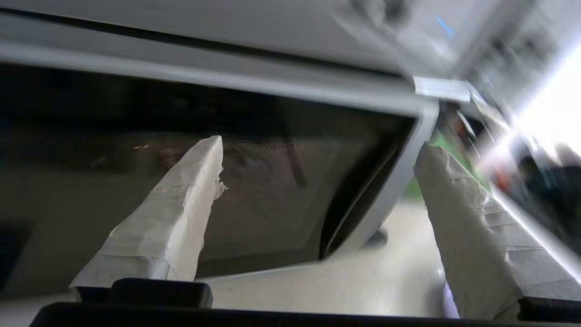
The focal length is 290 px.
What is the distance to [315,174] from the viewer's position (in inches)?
11.74

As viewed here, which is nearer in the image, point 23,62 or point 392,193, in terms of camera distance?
point 23,62

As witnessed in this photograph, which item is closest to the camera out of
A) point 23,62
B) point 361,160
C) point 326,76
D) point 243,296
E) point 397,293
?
point 23,62

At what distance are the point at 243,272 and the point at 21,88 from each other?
0.970 feet

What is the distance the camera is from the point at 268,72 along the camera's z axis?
8.28 inches

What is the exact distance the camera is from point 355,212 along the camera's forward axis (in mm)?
347

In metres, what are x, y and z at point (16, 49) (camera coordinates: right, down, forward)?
(-0.140, -0.059, 0.148)

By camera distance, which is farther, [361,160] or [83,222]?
[361,160]

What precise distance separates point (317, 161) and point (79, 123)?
0.623 ft

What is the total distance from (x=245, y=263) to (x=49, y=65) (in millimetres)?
288

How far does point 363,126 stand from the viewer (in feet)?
0.88

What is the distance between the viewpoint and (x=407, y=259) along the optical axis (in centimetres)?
49.7

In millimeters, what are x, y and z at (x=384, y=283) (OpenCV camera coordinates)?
(141, 181, 447)

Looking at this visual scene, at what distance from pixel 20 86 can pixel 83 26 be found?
50 mm

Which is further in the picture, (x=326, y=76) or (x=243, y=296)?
(x=243, y=296)

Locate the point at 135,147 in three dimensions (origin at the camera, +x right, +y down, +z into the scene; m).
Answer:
(-0.111, -0.012, 0.208)

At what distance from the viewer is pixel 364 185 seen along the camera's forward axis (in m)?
0.33

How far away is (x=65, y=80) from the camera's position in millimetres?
164

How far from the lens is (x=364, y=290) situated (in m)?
0.43

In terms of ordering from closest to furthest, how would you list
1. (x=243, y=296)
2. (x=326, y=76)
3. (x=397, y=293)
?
(x=326, y=76) → (x=243, y=296) → (x=397, y=293)

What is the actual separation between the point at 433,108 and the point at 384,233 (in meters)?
0.29

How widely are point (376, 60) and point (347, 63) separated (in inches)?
1.74

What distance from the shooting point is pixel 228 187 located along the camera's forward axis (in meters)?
0.27
